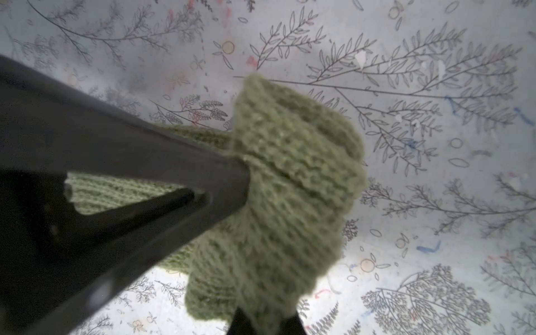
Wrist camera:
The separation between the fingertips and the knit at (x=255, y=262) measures 42 mm.
